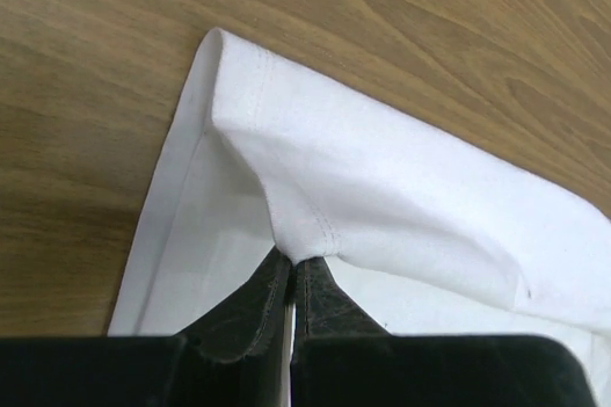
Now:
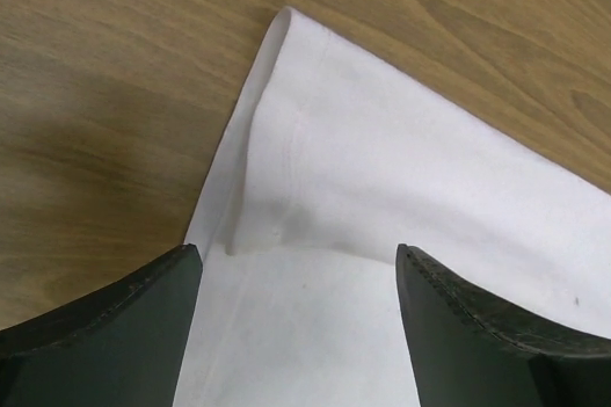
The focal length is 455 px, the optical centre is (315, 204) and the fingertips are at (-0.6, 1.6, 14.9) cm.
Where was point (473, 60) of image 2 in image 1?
[412, 52]
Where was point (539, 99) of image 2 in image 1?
[477, 89]
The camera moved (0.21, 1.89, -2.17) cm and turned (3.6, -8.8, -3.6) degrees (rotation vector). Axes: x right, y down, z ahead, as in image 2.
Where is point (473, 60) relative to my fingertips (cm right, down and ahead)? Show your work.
Same point in image 1: (412, 52)
Lens distortion: small
With the camera's turn undone = (412, 52) rotated by (-3.6, 8.8, 3.6) degrees = (494, 86)
Parallax in y = 86 - 60 = 26 px
Pixels from centre = 86 - 204 = -118 px
Depth = (focal length * move down - pixels from centre * move ahead) / parallax = (455 * 1.89 - (-118) * (-2.17)) / 26 = (859.95 - 256.06) / 26 = 603.89 / 26 = 23.2 cm
Right of the camera = (x - centre x) * depth / focal length = (473 - 315) * 23.2 / 455 = 8.1 cm
Down from the camera = (y - centre y) * depth / focal length = (60 - 204) * 23.2 / 455 = -7.3 cm
From the fingertips = (right, down, depth) - fingertips = (8.1, -7.3, 23.2) - (-0.6, 1.6, 14.9) = (8.7, -8.9, 8.3) cm
Between the fingers? no
